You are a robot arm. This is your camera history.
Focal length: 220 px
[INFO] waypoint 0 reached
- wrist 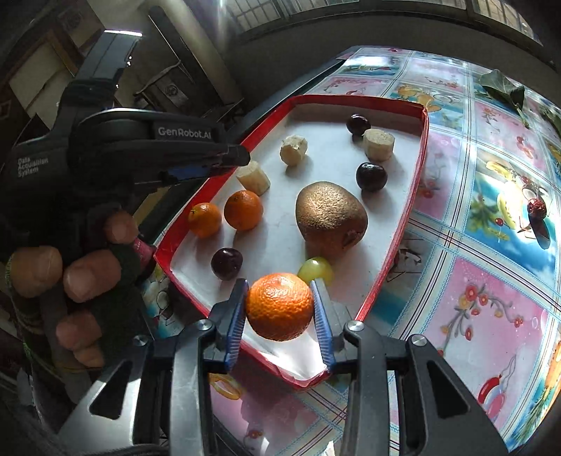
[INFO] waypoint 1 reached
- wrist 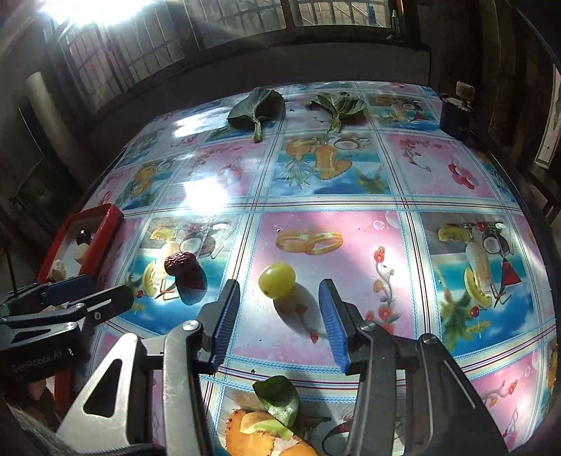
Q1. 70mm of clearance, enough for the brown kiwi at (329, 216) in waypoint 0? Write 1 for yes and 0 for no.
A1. 1

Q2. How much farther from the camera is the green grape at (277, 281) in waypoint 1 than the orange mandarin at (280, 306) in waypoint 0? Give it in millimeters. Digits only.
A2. 42

